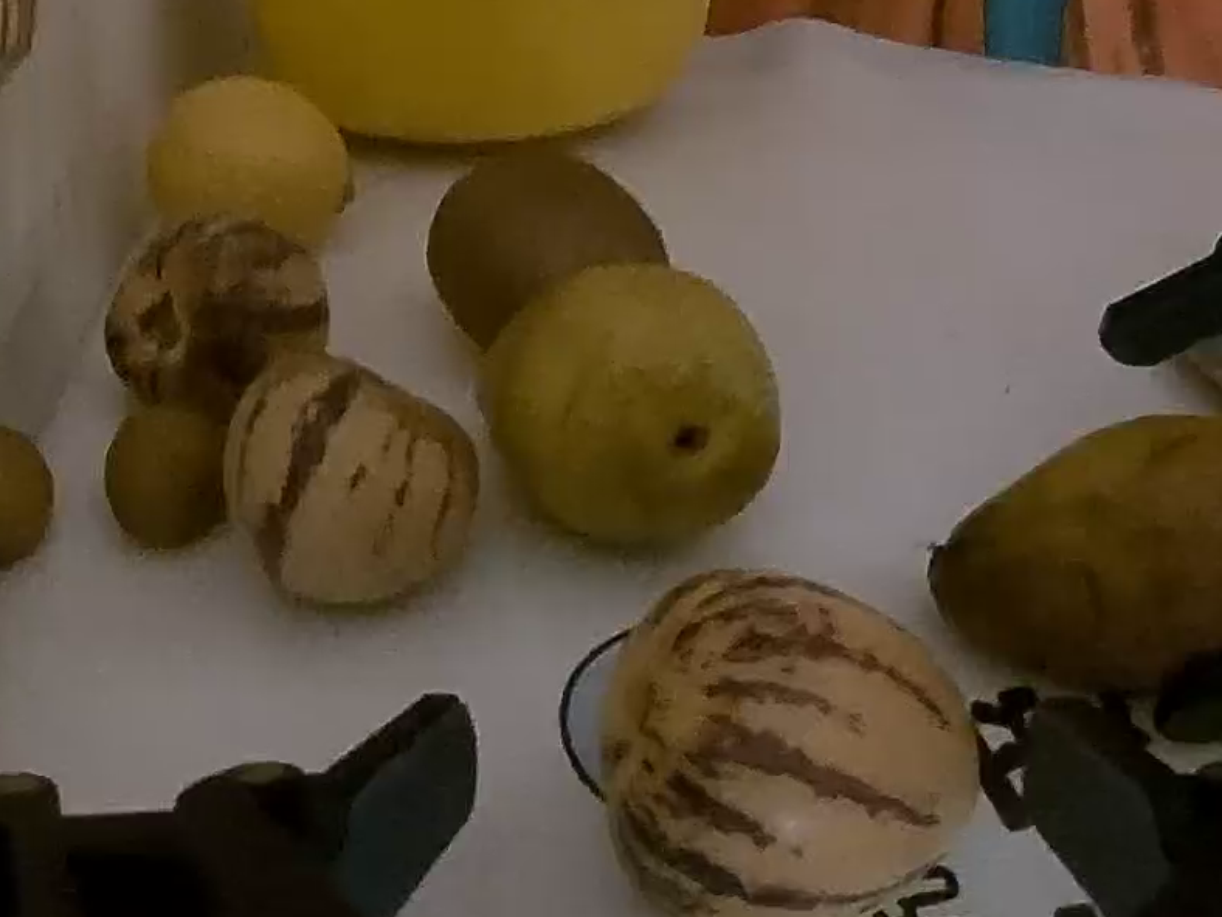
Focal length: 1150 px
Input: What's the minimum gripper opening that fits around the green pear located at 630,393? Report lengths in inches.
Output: 2 in
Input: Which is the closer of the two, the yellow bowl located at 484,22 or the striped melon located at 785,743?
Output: the striped melon
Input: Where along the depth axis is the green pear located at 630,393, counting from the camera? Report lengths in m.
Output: 0.20 m
